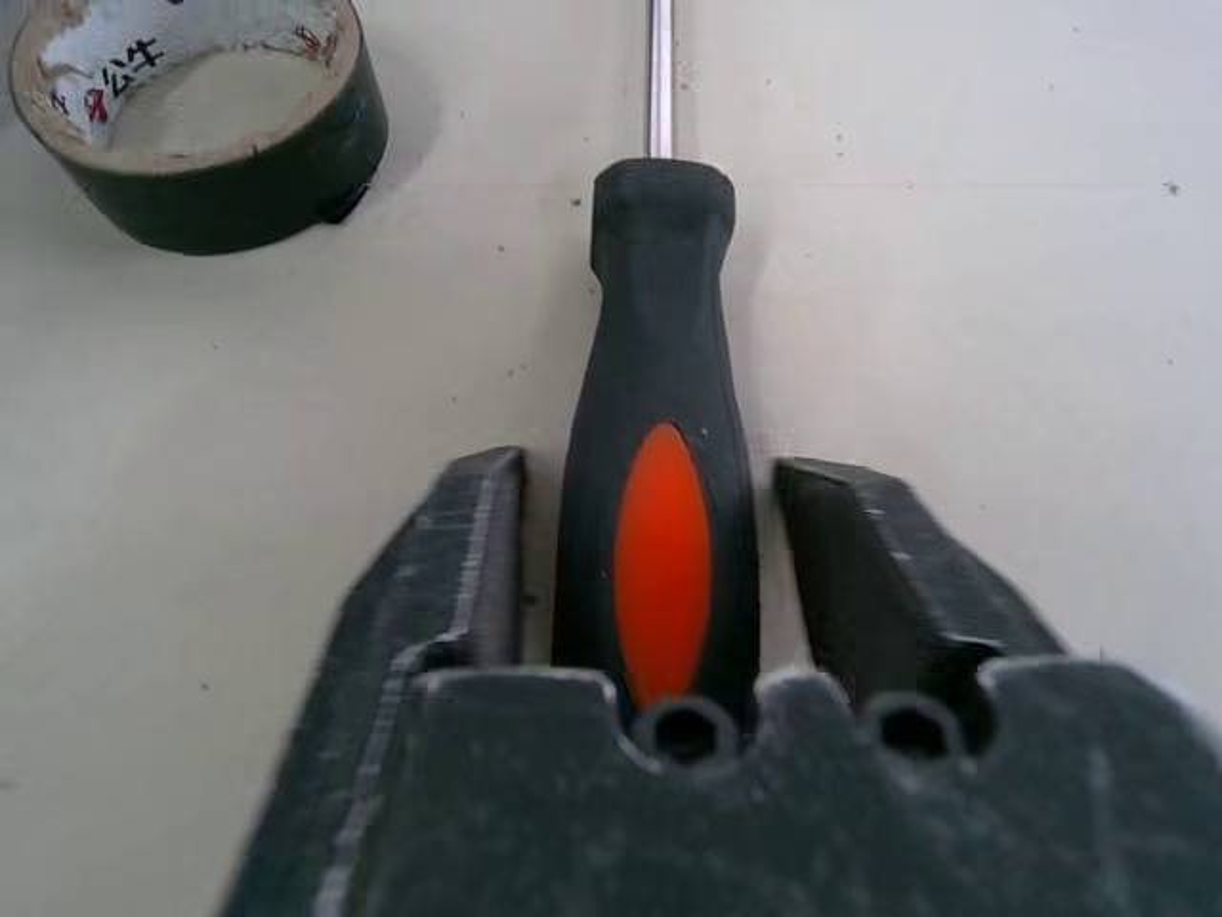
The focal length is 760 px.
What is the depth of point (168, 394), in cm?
11.4
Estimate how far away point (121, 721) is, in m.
0.095
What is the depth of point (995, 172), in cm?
14.2
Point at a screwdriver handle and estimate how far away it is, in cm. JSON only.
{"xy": [659, 518], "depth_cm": 9.1}
